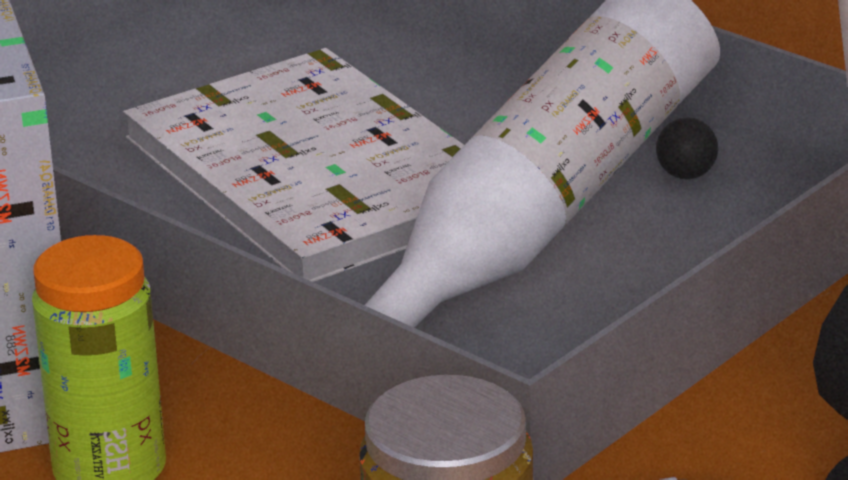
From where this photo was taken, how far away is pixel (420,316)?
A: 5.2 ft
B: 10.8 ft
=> A
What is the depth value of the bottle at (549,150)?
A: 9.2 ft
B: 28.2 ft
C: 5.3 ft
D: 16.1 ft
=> C
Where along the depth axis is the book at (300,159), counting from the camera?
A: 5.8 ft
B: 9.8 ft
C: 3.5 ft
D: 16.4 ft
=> A
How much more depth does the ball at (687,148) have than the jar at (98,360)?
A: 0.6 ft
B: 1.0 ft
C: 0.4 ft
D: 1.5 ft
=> B
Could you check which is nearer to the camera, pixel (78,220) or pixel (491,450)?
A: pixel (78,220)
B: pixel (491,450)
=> B
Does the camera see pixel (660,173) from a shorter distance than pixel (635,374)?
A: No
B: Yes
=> A
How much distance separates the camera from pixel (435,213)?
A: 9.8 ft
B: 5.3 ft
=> B
